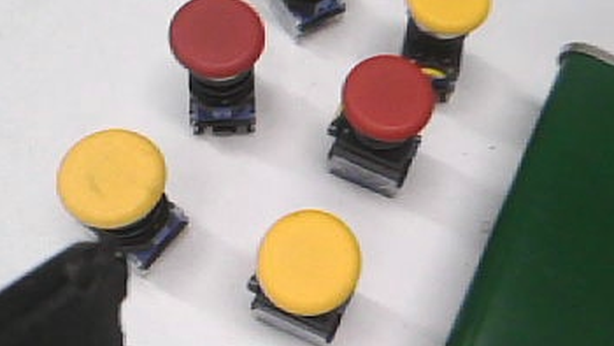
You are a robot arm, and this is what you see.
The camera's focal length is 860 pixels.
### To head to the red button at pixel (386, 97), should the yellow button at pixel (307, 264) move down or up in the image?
Up

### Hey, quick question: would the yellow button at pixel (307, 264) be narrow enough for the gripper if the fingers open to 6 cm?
Yes

